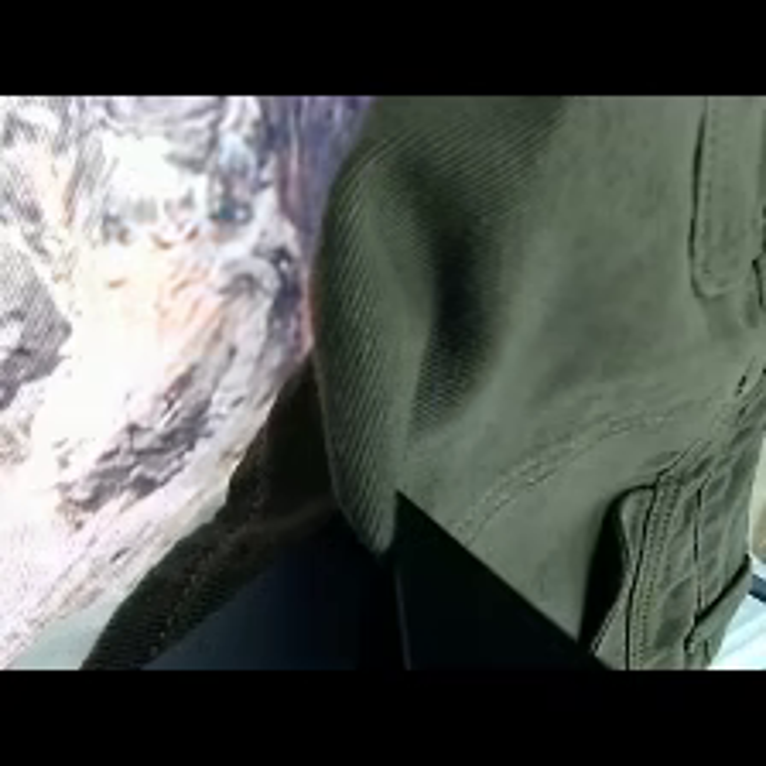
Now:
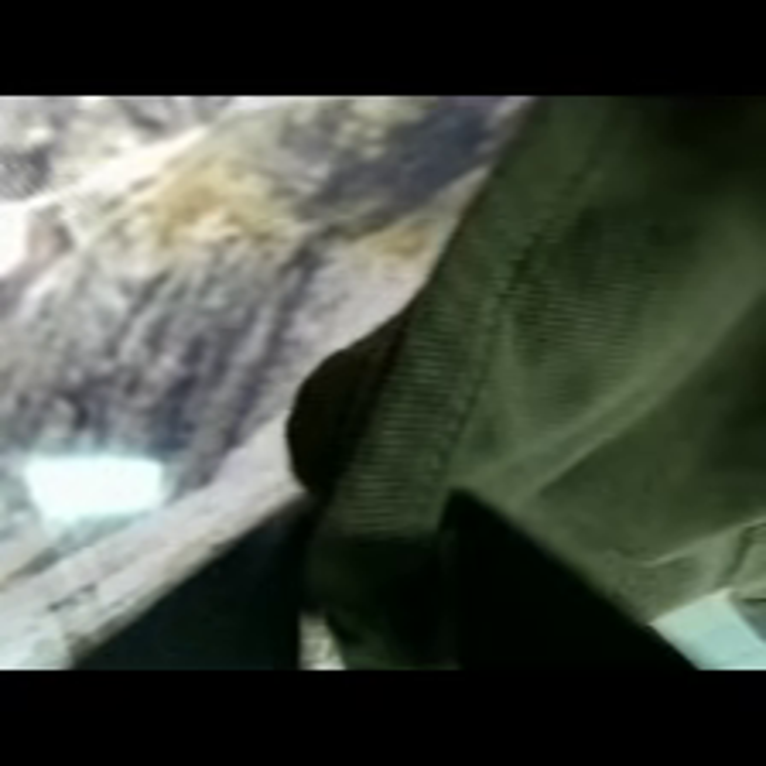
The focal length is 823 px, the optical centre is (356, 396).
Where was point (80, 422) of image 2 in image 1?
out of view
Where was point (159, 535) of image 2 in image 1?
out of view
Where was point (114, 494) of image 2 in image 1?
out of view
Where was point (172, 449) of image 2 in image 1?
out of view
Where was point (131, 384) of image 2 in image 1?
out of view
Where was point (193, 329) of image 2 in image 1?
out of view
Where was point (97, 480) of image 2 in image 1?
out of view
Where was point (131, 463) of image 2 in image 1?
out of view
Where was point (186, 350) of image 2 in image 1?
out of view
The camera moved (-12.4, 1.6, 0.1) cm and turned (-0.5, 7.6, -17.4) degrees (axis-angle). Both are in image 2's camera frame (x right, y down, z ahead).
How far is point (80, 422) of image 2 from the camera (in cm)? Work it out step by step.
In image 1: out of view, so can't triangulate
Depth by eye ≈ 15.6 cm
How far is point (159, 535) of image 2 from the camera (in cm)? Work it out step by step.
In image 1: out of view, so can't triangulate
Depth by eye ≈ 17.9 cm
